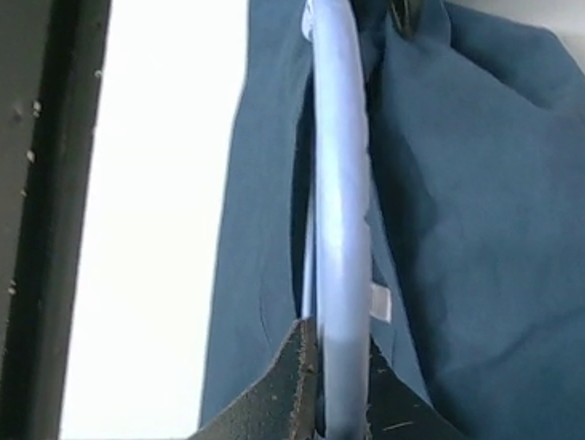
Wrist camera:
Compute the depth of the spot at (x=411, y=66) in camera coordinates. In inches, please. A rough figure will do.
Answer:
about 9 inches
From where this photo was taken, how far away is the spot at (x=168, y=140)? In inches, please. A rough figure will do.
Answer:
about 14 inches
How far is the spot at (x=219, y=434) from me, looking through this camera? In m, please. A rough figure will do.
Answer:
about 0.08 meters
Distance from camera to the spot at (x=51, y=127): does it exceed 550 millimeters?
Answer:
no
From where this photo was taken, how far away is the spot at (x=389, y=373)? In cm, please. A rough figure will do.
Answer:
about 11 centimeters
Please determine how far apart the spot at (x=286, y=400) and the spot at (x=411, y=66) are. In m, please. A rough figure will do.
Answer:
about 0.17 meters
